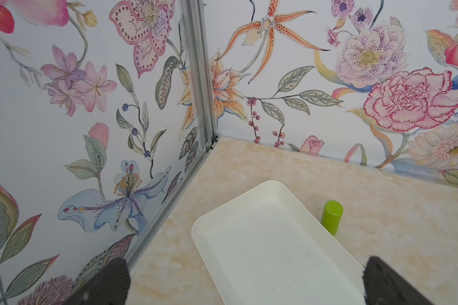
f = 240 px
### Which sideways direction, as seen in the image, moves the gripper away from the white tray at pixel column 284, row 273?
Left

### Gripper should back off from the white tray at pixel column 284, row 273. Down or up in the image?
Up

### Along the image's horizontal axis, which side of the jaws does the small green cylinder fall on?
Right

